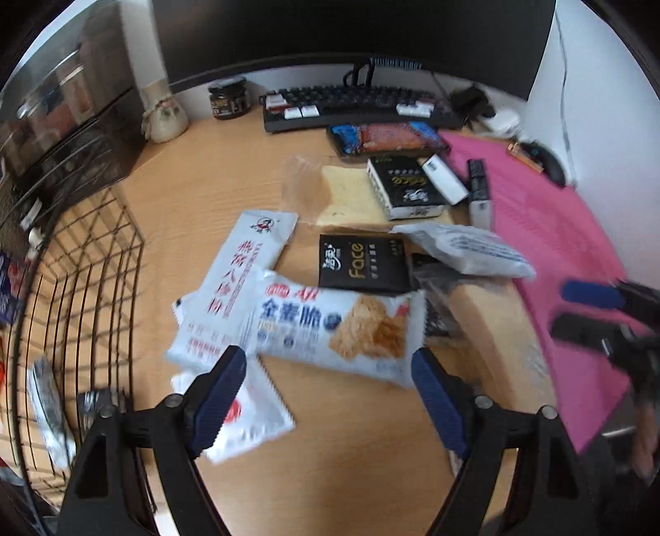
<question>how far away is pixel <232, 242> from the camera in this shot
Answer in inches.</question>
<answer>Pixel <232, 242> sits about 7.4 in away.</answer>
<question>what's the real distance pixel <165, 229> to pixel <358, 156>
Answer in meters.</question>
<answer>About 0.217 m apart.</answer>
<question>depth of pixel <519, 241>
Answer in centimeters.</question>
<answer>20.6 cm.</answer>
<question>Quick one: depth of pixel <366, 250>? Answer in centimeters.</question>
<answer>17.2 cm from the camera.</answer>
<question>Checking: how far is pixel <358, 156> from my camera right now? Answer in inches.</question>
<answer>About 10.1 in.</answer>
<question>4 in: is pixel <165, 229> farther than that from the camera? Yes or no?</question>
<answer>yes</answer>
